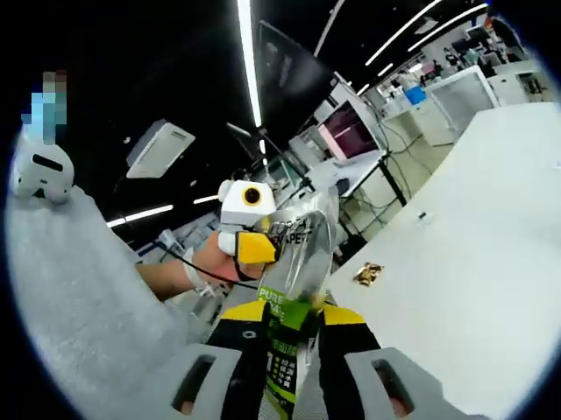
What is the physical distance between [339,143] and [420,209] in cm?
49.8

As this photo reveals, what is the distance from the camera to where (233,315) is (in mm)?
84

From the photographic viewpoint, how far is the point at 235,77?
6.708 feet

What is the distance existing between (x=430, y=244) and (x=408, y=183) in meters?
2.18

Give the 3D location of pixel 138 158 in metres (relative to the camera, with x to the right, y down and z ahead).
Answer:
(-1.846, -0.732, 1.564)

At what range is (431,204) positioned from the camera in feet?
1.28

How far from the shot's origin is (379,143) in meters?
0.57

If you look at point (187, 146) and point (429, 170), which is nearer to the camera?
point (429, 170)

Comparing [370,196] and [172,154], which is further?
[172,154]

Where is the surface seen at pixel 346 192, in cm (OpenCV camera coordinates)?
(17.6, -8.9, 57.8)

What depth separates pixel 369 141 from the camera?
602 millimetres

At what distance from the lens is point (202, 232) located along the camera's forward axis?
196.23 inches

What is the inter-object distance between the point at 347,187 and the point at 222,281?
0.47 metres

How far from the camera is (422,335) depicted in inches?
7.01

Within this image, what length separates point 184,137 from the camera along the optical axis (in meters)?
2.06

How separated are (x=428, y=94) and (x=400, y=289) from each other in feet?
9.76

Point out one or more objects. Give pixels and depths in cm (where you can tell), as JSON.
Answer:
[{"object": "monitor", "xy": [344, 131], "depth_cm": 69.0}, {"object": "small gold packet", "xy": [367, 274], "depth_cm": 38.9}, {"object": "white table", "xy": [473, 254]}]

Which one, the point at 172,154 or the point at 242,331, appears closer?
the point at 242,331
